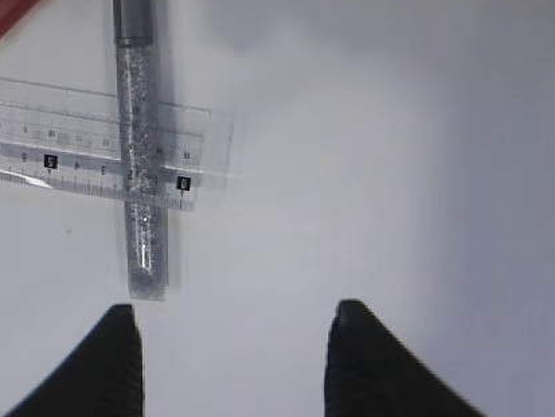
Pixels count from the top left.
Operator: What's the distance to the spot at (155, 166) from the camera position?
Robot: Roughly 238 millimeters from the viewpoint.
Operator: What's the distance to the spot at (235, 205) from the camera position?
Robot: Roughly 252 millimeters from the viewpoint.
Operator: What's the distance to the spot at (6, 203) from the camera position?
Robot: Roughly 258 millimeters from the viewpoint.
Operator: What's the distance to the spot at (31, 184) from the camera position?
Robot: Roughly 244 millimeters from the viewpoint.
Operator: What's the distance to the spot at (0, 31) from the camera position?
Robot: Roughly 230 millimeters from the viewpoint.
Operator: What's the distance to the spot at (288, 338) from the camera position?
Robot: Roughly 266 millimeters from the viewpoint.
